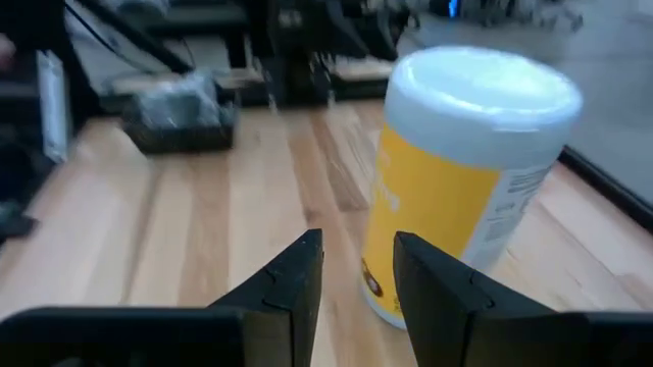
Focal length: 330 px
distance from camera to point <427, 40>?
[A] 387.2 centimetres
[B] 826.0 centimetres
A

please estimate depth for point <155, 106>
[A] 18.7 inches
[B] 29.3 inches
A

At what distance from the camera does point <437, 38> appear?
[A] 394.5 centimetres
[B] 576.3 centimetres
A

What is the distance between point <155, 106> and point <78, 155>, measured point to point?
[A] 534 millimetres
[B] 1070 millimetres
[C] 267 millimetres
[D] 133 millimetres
D

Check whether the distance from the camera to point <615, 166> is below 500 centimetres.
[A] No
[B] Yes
B

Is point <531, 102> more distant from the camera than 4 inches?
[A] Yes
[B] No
A

